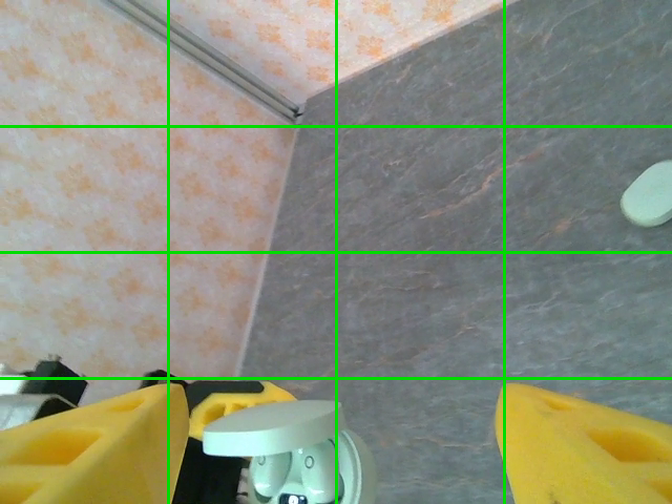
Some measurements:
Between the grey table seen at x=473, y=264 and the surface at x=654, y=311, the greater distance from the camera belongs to the grey table seen at x=473, y=264.
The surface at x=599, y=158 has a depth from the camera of 42.6 centimeters.
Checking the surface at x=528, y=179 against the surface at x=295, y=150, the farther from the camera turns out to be the surface at x=295, y=150.
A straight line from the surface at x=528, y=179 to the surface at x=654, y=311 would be 19.0 centimeters long.
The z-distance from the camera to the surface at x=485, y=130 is 53.8 centimeters.
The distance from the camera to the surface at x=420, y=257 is 55.1 centimeters.
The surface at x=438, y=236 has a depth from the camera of 54.2 centimeters.
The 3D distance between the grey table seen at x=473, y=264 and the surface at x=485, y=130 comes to 18.3 centimeters.
